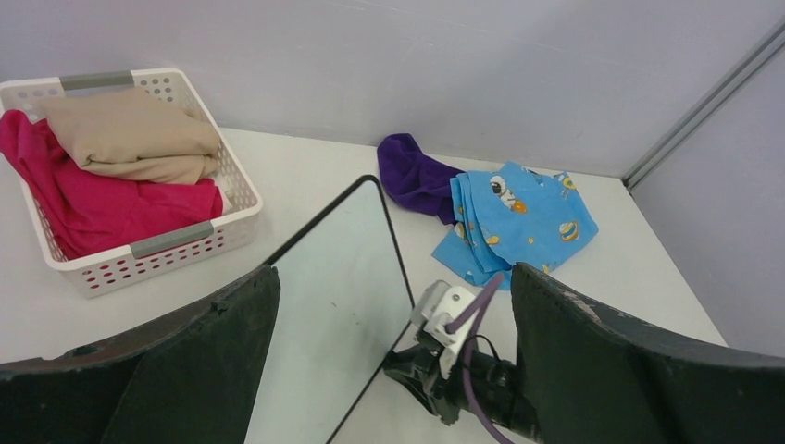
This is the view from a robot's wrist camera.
The gripper's remaining advance to be level with the white slatted basket at (113,268) is 145 millimeters.
